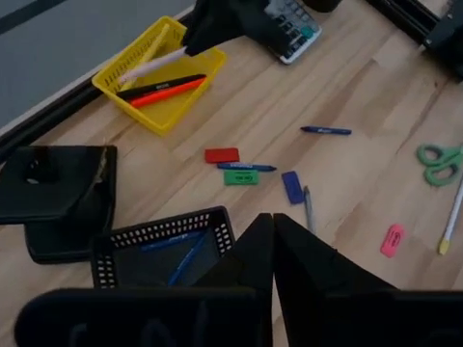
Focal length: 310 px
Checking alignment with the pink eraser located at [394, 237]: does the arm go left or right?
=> right
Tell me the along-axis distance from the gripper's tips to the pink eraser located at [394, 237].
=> about 31.2 cm
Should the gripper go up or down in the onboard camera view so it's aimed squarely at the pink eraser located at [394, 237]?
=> down
